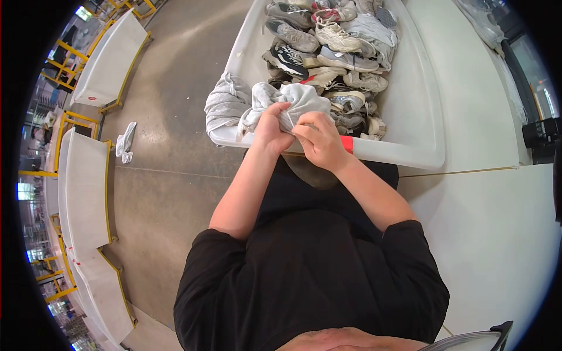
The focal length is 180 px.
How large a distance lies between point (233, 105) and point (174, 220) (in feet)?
4.34

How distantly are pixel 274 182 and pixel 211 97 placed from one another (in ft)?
1.21

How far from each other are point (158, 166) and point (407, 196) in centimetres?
193.8

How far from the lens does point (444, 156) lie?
45.9 cm

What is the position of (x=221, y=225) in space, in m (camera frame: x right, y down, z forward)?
(-0.173, 0.105, 0.388)

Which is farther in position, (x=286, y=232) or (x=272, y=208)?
(x=272, y=208)

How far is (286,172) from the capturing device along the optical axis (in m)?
0.70

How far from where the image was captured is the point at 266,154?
0.37 meters

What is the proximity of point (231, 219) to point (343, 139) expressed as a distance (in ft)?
1.17

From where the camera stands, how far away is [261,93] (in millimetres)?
363

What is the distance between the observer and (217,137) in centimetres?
48.8

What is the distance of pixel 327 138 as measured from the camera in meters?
0.32

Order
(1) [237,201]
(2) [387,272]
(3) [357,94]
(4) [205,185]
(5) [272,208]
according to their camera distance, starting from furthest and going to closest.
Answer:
(4) [205,185], (3) [357,94], (5) [272,208], (1) [237,201], (2) [387,272]

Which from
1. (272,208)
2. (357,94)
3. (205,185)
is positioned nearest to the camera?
(272,208)

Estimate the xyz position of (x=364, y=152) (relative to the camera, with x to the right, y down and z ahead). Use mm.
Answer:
(193, -82, 470)

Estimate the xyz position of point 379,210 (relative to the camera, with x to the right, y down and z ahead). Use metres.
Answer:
(0.194, 0.067, 0.374)

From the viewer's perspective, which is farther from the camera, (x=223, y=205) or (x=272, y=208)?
(x=272, y=208)

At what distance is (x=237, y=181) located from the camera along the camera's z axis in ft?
1.25

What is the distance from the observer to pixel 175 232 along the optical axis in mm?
1298

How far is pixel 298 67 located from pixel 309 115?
1.472ft

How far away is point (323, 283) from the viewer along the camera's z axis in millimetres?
230

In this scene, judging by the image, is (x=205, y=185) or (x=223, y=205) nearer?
(x=223, y=205)

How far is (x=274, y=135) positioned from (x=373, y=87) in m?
0.73
